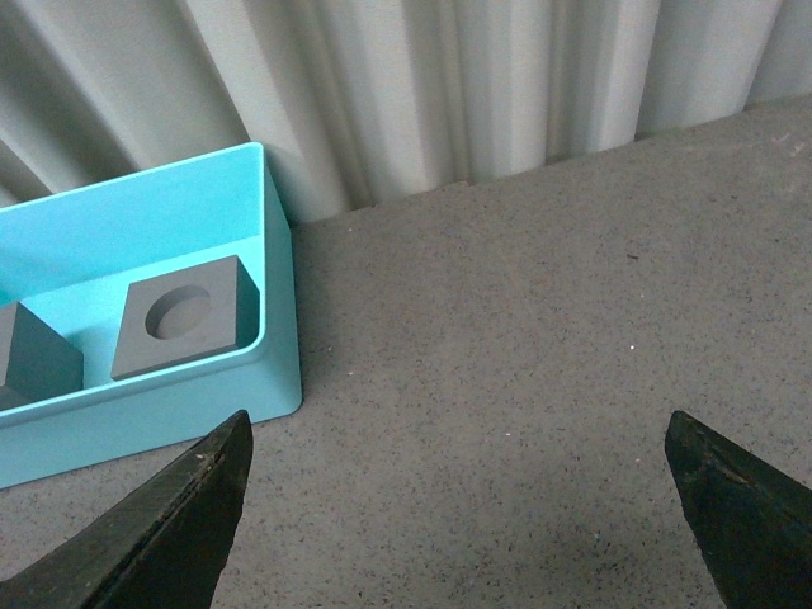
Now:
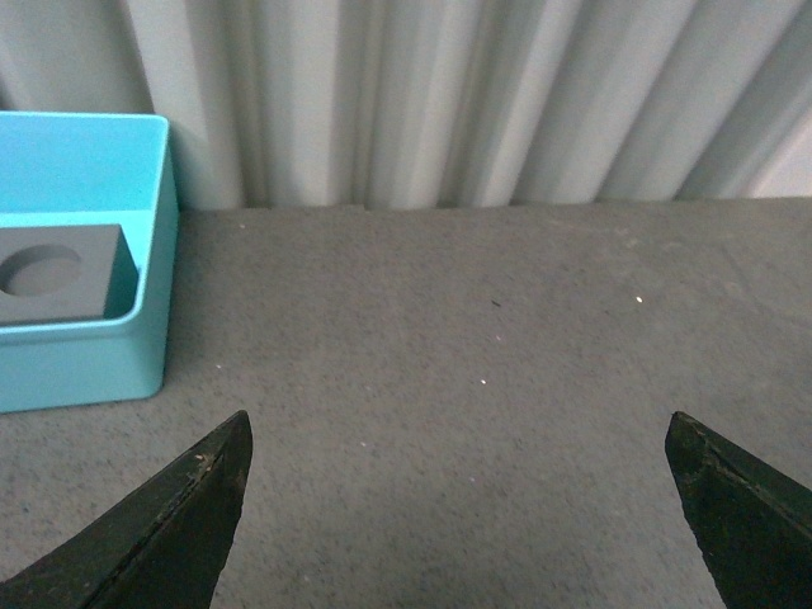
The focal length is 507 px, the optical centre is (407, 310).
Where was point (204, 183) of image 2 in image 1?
[308, 196]
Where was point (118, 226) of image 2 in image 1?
[235, 257]
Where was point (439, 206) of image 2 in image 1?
[549, 162]
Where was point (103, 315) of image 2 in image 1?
[236, 344]
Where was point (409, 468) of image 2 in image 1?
[562, 455]
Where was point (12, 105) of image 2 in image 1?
[136, 167]
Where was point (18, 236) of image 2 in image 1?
[157, 284]
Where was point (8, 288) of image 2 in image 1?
[157, 333]
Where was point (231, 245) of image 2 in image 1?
[343, 251]
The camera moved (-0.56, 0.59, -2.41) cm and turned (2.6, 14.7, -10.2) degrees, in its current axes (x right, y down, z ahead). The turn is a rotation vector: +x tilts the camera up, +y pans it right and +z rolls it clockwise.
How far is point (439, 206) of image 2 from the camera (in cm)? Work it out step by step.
Same point in image 1: (549, 162)
Lens distortion: small
With the camera's turn undone = (549, 162) rotated by (-2.6, -14.7, 10.2) degrees = (436, 207)
Parallax in x = 436 - 439 = -3 px, too small to triangulate
Estimated depth ≈ 60.3 cm
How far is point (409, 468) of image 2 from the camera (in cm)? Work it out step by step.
Same point in image 1: (562, 455)
Lens distortion: small
With the camera's turn undone = (562, 455) rotated by (-2.6, -14.7, 10.2) degrees = (400, 488)
Parallax in y = 488 - 468 = 20 px
Pixels from centre = 488 - 310 = 178 px
Depth = (focal length × move down - pixels from centre × move ahead) / parallax = (507 × 0.59 - 178 × (-2.41)) / 20 = (299.13 - (-428.98)) / 20 = 728.11 / 20 = 36.4 cm
